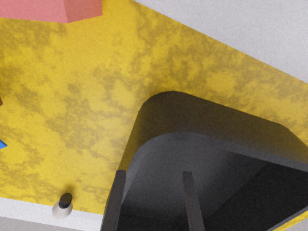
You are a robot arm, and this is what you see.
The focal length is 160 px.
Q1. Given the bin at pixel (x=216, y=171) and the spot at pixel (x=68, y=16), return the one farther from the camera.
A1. bin at pixel (x=216, y=171)

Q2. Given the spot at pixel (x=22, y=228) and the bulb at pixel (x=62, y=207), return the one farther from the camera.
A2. spot at pixel (x=22, y=228)

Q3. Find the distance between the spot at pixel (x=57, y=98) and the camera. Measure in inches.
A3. 6.8

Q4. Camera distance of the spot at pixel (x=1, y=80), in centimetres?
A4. 16.0

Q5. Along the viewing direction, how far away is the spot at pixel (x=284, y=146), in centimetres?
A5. 14.6

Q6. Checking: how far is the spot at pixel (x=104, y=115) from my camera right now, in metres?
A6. 0.184

